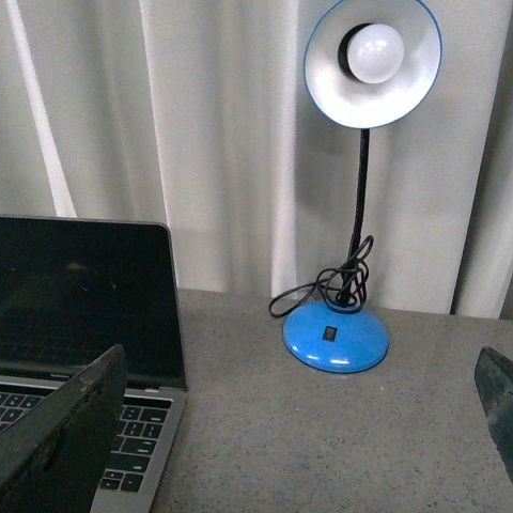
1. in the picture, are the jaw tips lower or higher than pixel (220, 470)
Higher.
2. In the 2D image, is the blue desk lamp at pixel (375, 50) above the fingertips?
Yes.
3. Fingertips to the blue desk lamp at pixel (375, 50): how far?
34.5 cm.
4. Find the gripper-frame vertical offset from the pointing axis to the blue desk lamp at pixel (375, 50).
4.5 cm up.
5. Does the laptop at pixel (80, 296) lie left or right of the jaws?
Left.
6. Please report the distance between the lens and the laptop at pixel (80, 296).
42.0 cm.
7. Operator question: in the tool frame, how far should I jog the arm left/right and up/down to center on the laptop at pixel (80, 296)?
18.5 cm left; 17.1 cm down.
